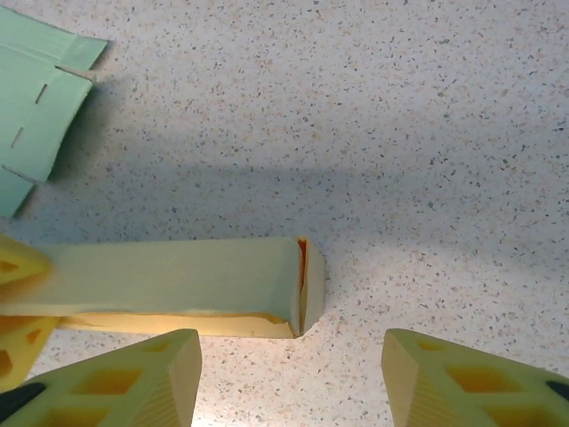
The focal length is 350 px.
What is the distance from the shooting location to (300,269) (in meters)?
0.153

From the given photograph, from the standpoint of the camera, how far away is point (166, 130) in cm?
28.7

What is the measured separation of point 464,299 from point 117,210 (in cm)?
26.4

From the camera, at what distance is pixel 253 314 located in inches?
4.95

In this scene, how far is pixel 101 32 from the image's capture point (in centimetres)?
32.0

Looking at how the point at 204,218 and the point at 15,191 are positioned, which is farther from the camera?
the point at 15,191

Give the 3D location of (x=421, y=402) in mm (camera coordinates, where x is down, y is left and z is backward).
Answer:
(37, -27, -68)

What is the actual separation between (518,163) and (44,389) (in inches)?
10.86

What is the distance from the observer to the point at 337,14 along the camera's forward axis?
0.927ft

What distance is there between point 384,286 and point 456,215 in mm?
69

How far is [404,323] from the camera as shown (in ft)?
0.748

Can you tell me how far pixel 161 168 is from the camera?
28.1 centimetres

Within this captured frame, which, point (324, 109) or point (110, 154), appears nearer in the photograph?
point (324, 109)

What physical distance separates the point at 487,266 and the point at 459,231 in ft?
0.092

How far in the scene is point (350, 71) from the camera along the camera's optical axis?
10.64 inches

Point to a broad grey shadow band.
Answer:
[356, 200]

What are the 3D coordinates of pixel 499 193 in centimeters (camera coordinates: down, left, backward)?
(-1.6, -14.5, -23.4)

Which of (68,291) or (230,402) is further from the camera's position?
(230,402)
